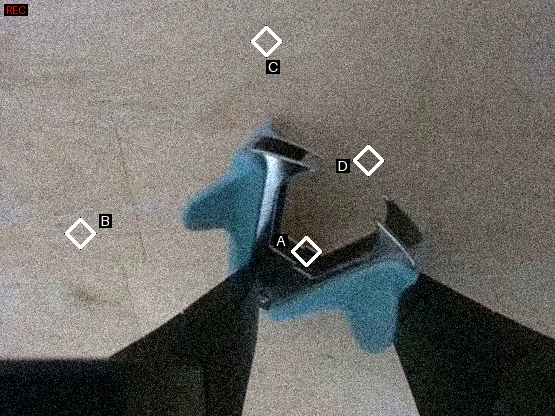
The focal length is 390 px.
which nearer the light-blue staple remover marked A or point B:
the light-blue staple remover marked A
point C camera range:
0.09m
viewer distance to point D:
0.09m
